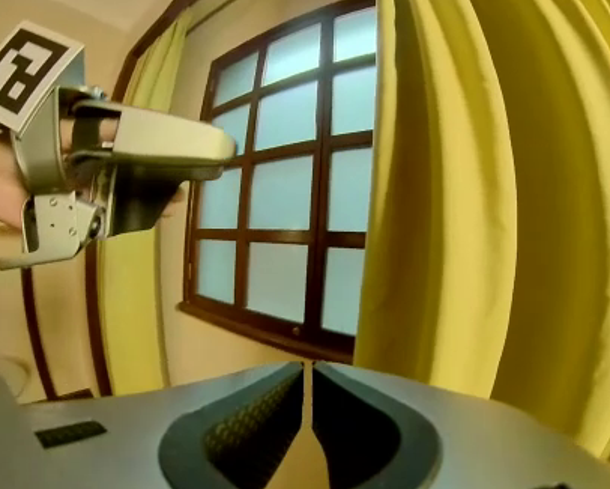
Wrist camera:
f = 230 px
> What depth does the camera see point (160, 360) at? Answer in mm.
857
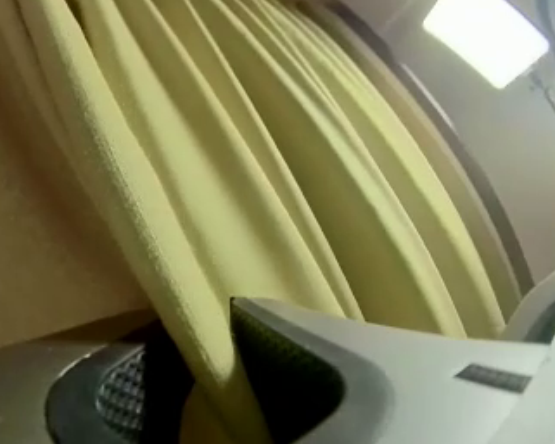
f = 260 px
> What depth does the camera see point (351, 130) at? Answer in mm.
562
